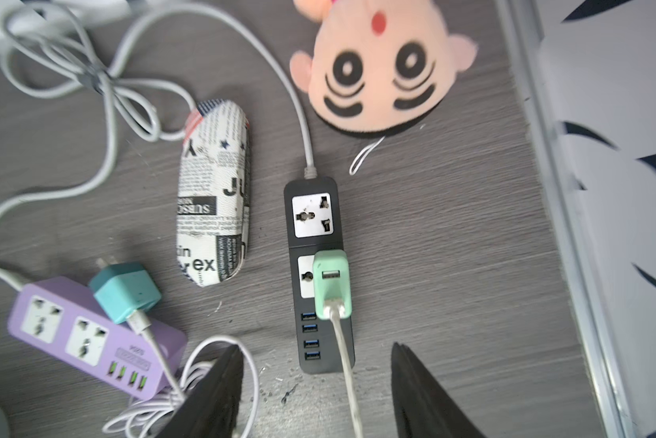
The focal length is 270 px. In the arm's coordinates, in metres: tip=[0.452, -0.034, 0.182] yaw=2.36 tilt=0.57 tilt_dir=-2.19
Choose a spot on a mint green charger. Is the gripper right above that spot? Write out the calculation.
Mint green charger: at (328, 290)
Going straight down, the gripper lands at: (335, 301)
Gap right in the image ~ -0.005 m
Gap up in the image ~ 0.005 m
Image right, in the arm's axes = (cos(yaw), sin(yaw)) = (cos(2.36), sin(2.36)) = (-0.710, 0.704)
Image up, in the arm's axes = (-sin(yaw), cos(yaw)) = (-0.704, -0.710)
Move = gap right * image right + gap up * image up = -0.005 * (-0.710, 0.704) + 0.005 * (-0.704, -0.710) = (0.000, -0.007) m
Goal = tip + move = (0.452, -0.034) + (0.000, -0.007) = (0.452, -0.041) m
Length of the move = sqrt(0.000**2 + (-0.007)**2) = 0.007 m
Lined up (within 0.02 m)? 0.007 < 0.02, so yes
